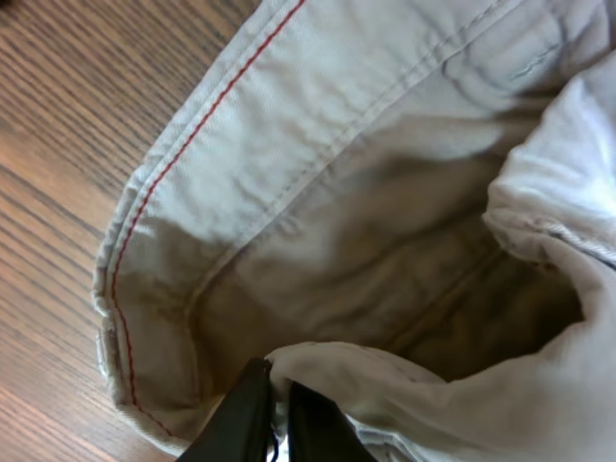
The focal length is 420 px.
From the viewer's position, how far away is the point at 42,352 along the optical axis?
164mm

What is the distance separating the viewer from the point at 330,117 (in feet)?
0.36

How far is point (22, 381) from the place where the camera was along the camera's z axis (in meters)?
0.17

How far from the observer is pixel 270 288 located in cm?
13.5

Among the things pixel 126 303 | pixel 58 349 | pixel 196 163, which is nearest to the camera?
pixel 196 163

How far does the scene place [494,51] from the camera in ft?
0.33

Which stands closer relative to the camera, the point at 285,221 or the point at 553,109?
the point at 553,109

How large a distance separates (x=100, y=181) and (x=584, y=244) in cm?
13.8

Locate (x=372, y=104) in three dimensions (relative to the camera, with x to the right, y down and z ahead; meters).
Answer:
(0.016, -0.032, 0.108)

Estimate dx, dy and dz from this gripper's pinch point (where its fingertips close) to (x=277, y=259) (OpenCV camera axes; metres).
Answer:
(-0.003, -0.025, 0.035)

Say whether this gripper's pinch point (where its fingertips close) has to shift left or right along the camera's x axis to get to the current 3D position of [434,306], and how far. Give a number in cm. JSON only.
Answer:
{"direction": "right", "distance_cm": 4.5}

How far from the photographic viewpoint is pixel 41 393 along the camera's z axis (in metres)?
0.18

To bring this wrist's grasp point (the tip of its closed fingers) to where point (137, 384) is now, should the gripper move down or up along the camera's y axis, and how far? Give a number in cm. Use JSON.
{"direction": "down", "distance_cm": 1.9}

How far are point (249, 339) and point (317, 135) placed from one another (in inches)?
2.96

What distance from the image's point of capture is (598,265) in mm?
110

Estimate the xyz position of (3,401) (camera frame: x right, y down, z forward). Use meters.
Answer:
(-0.140, 0.078, 0.181)

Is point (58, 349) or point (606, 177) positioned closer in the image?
point (606, 177)

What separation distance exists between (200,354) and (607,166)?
13.4 cm

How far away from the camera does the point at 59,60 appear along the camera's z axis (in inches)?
4.41

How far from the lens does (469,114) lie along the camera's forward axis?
0.11m

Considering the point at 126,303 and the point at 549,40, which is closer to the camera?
the point at 549,40

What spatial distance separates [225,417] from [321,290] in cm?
7.1

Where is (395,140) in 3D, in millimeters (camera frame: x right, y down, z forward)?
(23, -24, 111)

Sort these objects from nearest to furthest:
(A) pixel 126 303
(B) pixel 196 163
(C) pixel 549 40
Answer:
(C) pixel 549 40
(B) pixel 196 163
(A) pixel 126 303

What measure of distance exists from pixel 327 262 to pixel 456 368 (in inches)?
2.13

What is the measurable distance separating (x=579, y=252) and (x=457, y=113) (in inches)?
1.88

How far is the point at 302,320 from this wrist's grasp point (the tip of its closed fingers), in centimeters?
4.4
